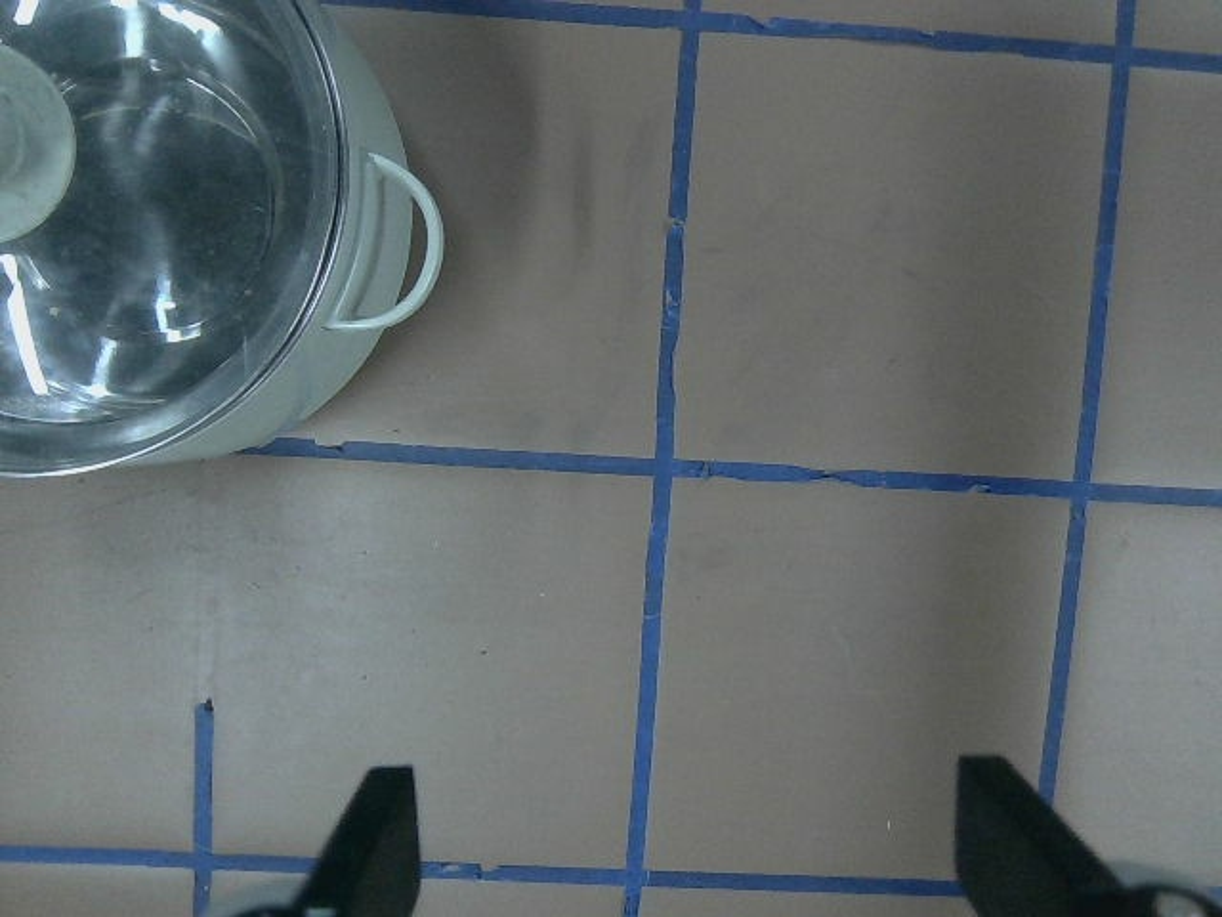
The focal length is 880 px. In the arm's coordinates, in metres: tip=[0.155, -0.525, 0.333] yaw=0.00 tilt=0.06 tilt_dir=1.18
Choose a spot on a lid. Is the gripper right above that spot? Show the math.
Lid: at (172, 148)
Spot straight below the gripper: (624, 543)
Gap right in the picture: about -0.208 m
Gap up in the picture: about 0.198 m
Picture right, in the arm's axes = (cos(yaw), sin(yaw)) = (cos(0.00), sin(0.00)) = (1.000, 0.000)
Picture up, in the arm's axes = (-sin(yaw), cos(yaw)) = (0.000, 1.000)
Move = gap right * picture right + gap up * picture up = -0.208 * (1.000, 0.000) + 0.198 * (0.000, 1.000) = (-0.208, 0.198) m
Goal = tip + move = (0.155, -0.525) + (-0.208, 0.198) = (-0.053, -0.327) m
Distance to move = sqrt((-0.208)^2 + 0.198^2) = 0.287 m
Lined up (within 0.02 m)? 0.287 >= 0.02, so no
